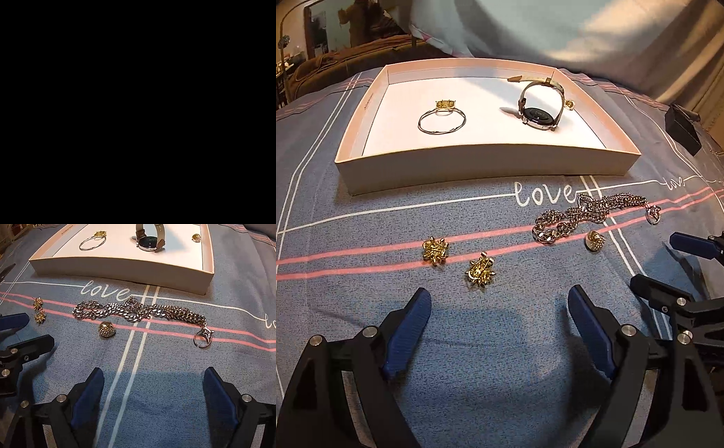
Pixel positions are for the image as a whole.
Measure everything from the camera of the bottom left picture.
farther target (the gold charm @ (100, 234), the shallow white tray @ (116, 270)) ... gold charm
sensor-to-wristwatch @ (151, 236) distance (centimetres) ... 20
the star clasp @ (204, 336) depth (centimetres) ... 14
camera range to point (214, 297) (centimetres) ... 16
